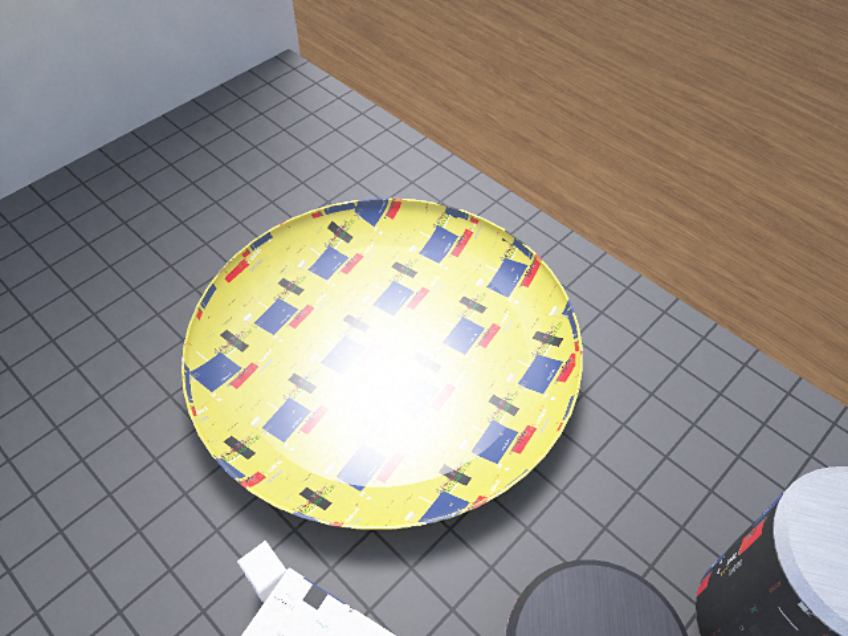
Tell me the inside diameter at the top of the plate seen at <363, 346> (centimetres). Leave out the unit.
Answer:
24.1
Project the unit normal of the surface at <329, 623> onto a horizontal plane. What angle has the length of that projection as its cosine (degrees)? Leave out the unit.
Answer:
90
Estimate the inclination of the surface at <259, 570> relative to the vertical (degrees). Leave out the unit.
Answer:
90
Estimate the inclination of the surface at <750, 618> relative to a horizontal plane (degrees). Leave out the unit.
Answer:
90
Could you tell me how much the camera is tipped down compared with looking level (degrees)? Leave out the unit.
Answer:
53
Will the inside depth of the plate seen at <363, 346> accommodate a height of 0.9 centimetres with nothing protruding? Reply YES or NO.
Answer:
YES
